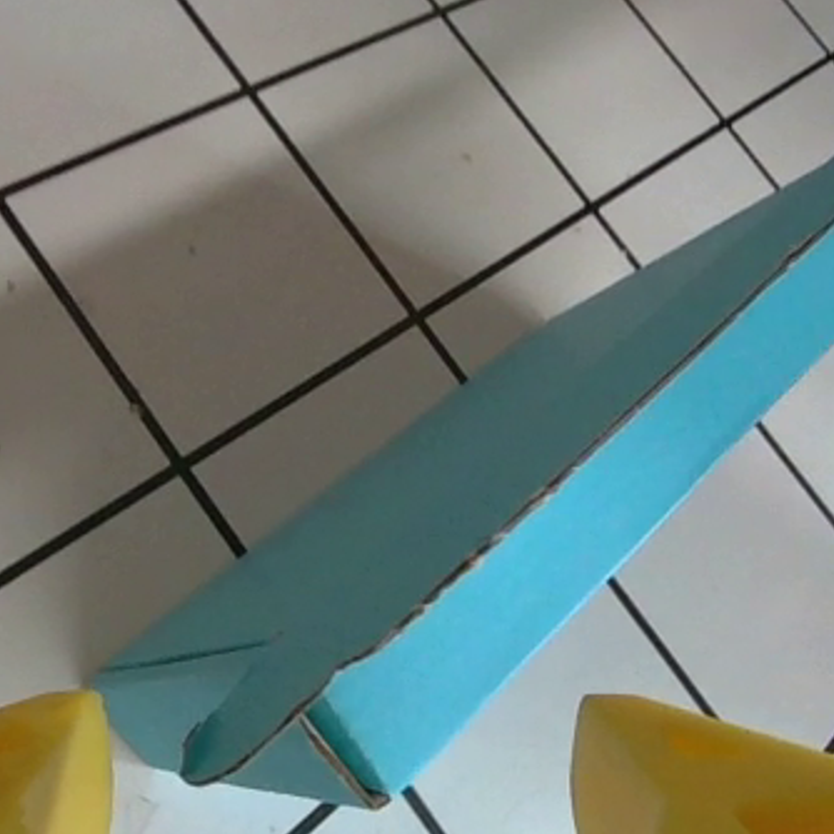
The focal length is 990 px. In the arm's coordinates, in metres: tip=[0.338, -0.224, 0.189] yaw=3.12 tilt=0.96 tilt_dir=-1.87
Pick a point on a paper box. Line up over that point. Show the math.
Paper box: pixel (338, 655)
Spot straight below the gripper: (69, 805)
Offset right in the picture ≈ 0.020 m
Offset up in the picture ≈ 0.017 m
Picture right, in the arm's axes = (cos(yaw), sin(yaw)) = (cos(3.12), sin(3.12)) = (-1.000, 0.022)
Picture up, in the arm's axes = (-sin(yaw), cos(yaw)) = (-0.022, -1.000)
Move = offset right × picture right + offset up × picture up = 0.020 × (-1.000, 0.022) + 0.017 × (-0.022, -1.000) = (-0.020, -0.017) m
New position = tip + move = (0.338, -0.224) + (-0.020, -0.017) = (0.318, -0.241) m
Distance to move = √((-0.020)² + (-0.017)²) = 0.026 m
Already lined up (within 0.02 m)? 0.026 ≥ 0.02, so no
